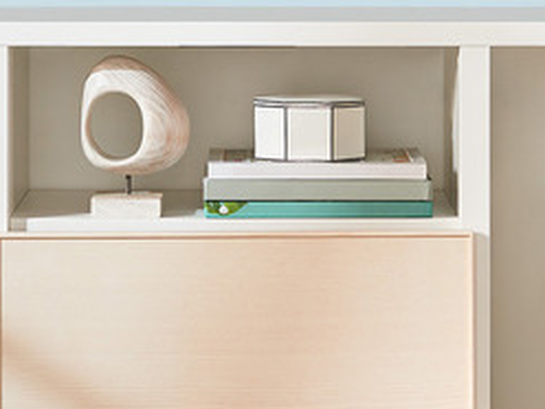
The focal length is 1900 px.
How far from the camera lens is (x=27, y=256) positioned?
229cm

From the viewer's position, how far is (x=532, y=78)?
2.60 meters

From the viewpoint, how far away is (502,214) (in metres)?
2.62

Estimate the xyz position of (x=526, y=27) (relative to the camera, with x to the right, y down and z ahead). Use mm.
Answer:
(304, -212, 2283)

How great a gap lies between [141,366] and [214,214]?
8.1 inches

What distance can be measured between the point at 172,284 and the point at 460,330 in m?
0.35

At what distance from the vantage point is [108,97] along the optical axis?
2.56 m

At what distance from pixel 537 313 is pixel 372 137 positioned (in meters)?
0.34

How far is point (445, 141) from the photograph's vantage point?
2.59 meters

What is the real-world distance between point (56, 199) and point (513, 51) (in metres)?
0.65

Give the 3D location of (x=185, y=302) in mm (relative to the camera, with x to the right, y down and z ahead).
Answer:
(-105, 118, 2282)

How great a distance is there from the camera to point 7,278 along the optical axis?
7.50 feet

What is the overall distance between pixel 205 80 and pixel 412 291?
486mm

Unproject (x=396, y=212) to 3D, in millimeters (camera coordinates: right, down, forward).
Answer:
(152, 10, 2335)

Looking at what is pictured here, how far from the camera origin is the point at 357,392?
2294 millimetres

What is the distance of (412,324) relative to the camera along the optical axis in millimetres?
2295

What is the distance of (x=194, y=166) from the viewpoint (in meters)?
2.62

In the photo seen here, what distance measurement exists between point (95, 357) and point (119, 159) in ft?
0.84
